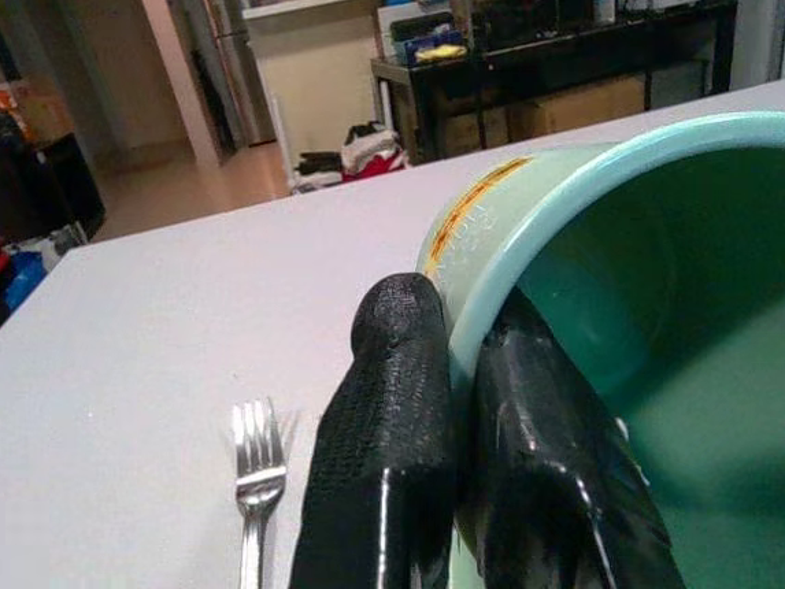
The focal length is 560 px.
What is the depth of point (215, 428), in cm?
33.6
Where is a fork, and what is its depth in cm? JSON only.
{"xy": [260, 471], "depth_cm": 29.5}
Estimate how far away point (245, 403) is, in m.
0.35
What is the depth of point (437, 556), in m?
0.06
